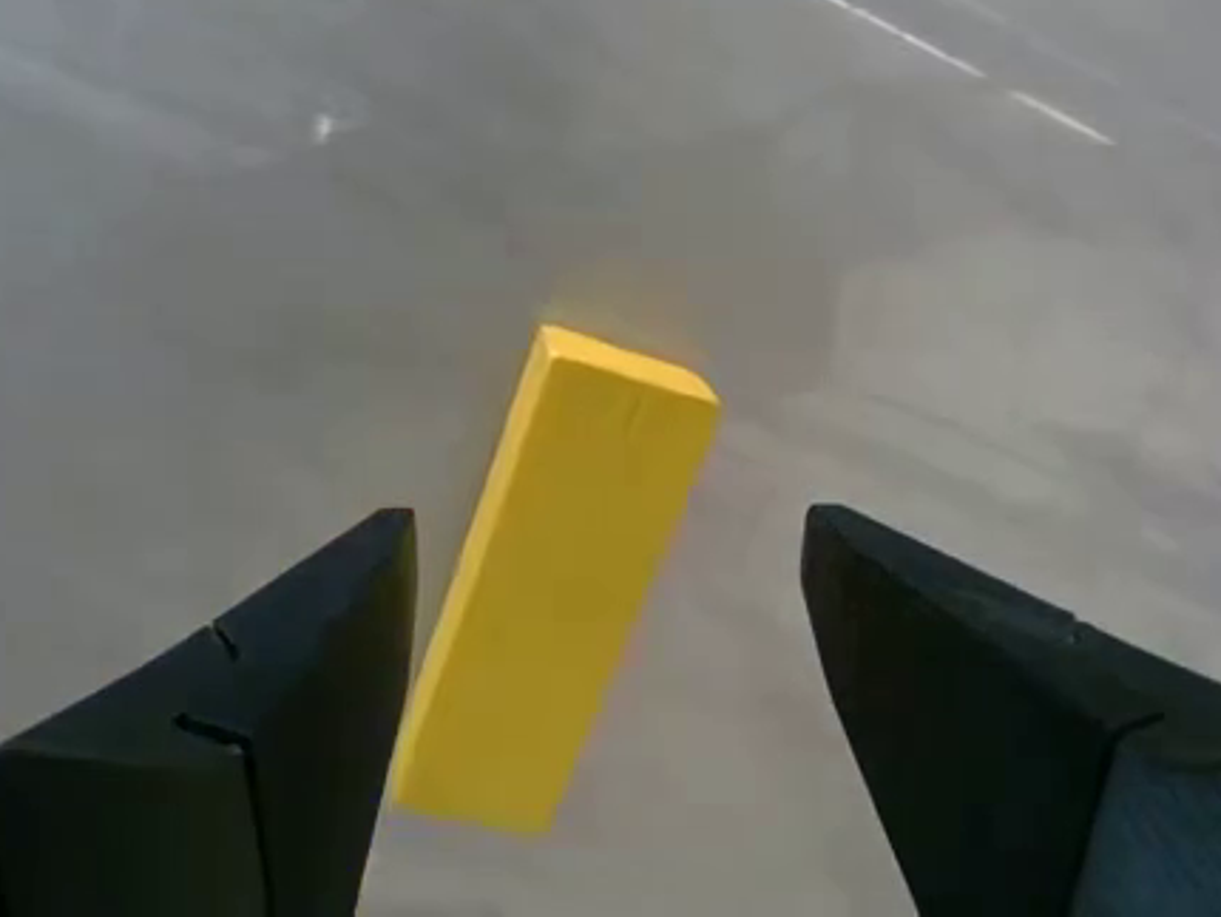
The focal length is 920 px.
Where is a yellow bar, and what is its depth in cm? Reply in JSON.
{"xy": [557, 577], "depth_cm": 12.2}
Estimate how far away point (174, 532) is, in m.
0.142
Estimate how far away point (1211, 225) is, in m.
0.134
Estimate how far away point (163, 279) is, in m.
0.129
